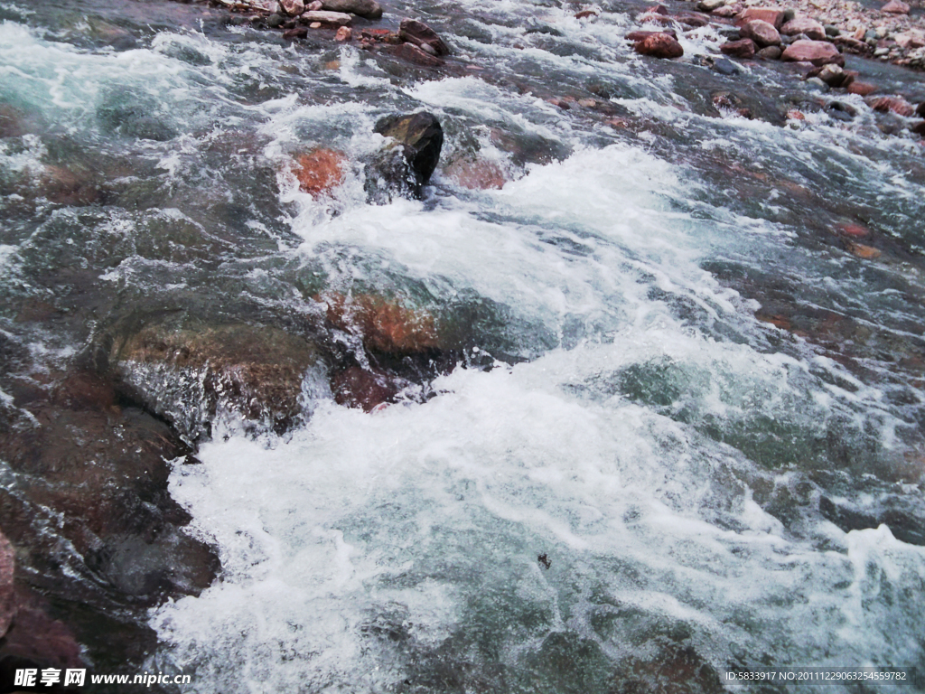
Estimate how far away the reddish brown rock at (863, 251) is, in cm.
639.5
